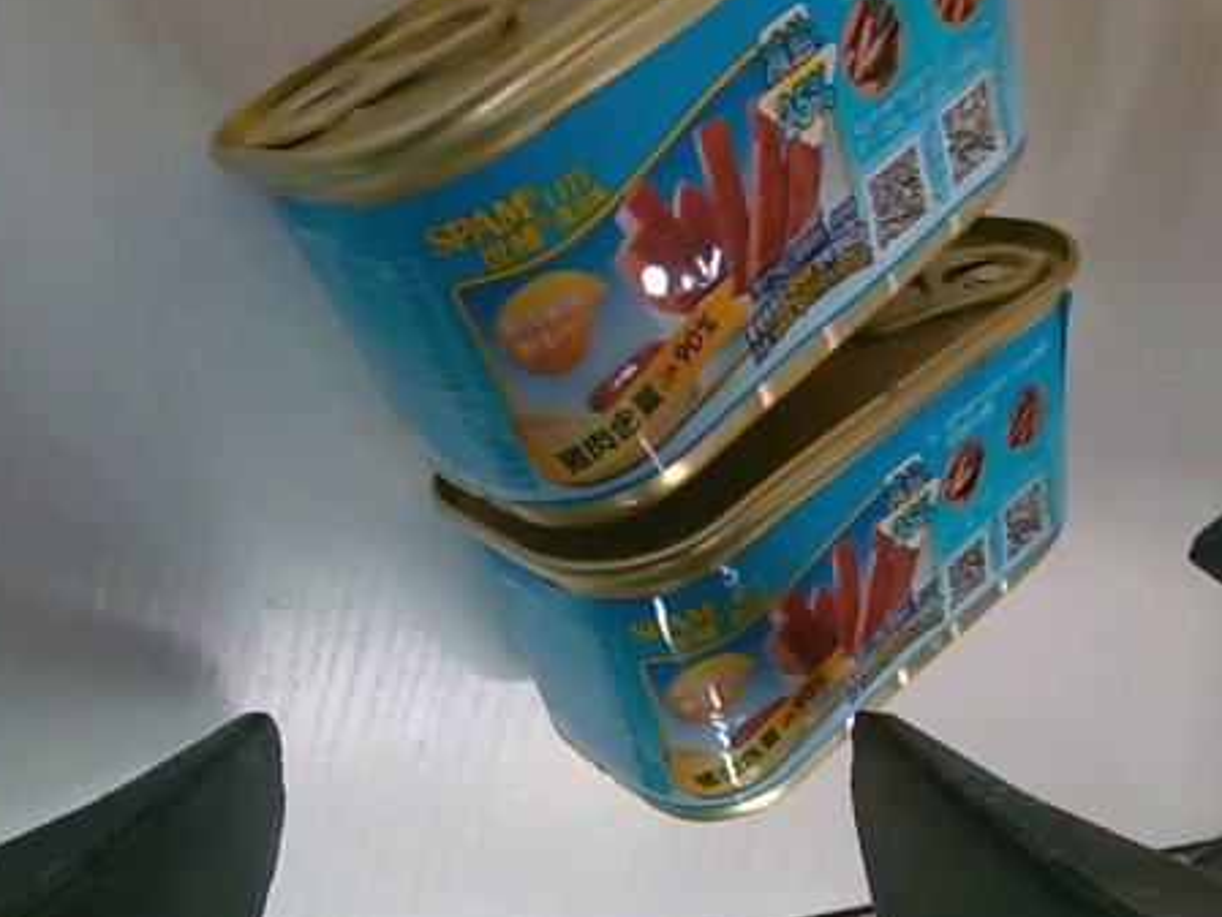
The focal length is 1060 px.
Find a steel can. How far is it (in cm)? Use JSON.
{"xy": [708, 635], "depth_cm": 13.5}
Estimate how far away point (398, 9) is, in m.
0.137
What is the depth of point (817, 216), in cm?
12.2
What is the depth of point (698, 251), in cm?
11.4
